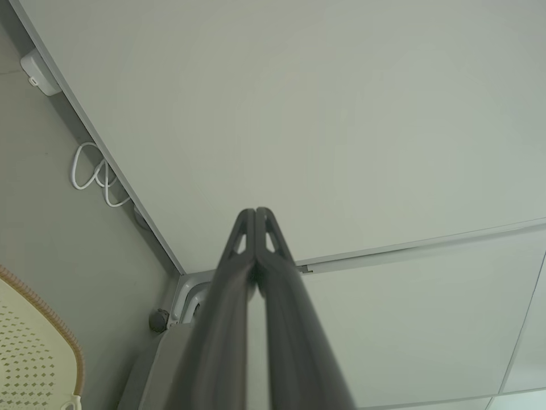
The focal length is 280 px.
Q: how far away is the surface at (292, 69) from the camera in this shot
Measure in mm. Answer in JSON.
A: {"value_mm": 579}
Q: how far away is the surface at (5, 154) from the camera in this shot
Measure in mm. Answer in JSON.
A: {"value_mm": 503}
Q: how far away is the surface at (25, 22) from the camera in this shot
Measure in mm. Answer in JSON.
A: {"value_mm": 513}
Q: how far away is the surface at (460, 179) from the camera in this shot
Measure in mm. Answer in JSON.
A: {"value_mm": 725}
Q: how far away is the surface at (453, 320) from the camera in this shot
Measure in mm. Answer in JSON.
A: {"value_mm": 975}
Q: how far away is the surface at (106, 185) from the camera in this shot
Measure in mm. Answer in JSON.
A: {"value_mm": 756}
